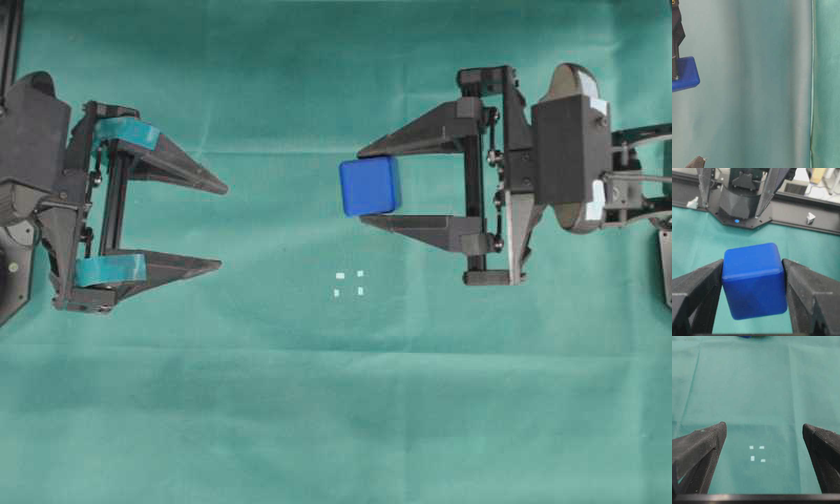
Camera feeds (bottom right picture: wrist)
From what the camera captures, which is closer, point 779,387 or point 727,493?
point 727,493

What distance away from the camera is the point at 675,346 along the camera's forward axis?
2.010 feet

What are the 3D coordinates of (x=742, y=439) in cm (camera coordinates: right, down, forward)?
(-2.7, 4.0, 45.6)

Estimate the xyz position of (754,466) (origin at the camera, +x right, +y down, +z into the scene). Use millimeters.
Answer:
(-2, 88, 424)

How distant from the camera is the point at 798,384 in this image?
54.4 centimetres

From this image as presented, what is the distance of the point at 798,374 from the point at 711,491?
34.6 cm

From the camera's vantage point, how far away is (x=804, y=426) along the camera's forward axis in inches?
6.37

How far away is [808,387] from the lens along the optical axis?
538 mm

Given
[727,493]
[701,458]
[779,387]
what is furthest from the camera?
[779,387]

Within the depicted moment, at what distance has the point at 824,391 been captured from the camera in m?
0.531

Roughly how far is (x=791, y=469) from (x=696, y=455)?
338 millimetres

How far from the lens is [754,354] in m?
0.599

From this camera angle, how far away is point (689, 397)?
0.516m

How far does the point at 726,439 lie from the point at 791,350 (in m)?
0.323

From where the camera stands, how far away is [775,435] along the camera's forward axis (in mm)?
463

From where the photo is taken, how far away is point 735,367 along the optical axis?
571 millimetres

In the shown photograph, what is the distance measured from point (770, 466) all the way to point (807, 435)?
0.923 ft

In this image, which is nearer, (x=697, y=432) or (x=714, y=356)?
(x=697, y=432)

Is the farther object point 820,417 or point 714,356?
point 714,356

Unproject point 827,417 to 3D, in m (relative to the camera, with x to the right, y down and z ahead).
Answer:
(0.158, -0.005, 0.490)

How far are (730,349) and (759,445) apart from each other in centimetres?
30.0

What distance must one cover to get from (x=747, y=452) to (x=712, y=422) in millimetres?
102

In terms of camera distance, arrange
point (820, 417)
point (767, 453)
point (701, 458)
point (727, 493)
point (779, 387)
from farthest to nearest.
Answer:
point (779, 387) → point (820, 417) → point (767, 453) → point (727, 493) → point (701, 458)
